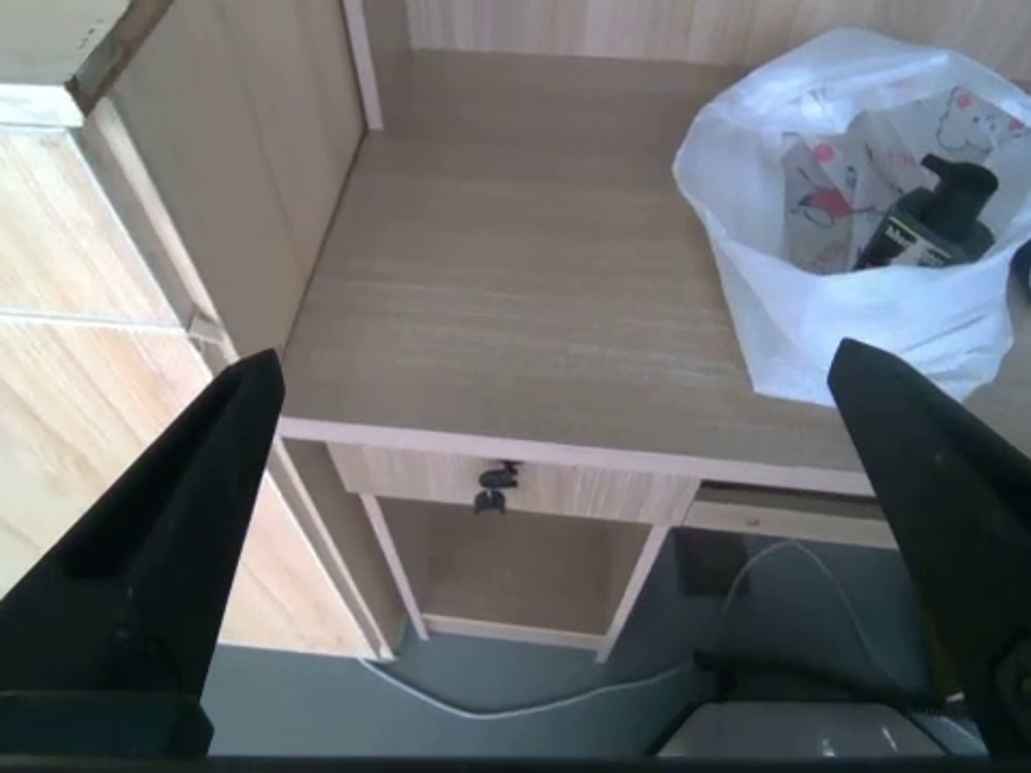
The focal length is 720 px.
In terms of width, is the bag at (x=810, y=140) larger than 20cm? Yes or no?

Yes

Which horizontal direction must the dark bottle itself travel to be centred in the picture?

Left

